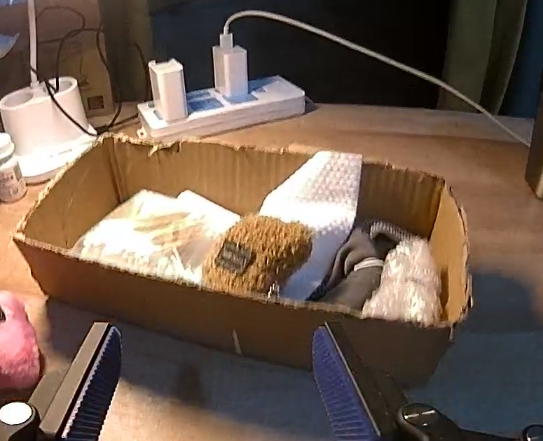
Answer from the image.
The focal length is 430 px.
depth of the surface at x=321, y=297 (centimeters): 26
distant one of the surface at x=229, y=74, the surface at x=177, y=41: surface at x=177, y=41
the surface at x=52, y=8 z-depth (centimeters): 38
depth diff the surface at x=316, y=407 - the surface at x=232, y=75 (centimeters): -25
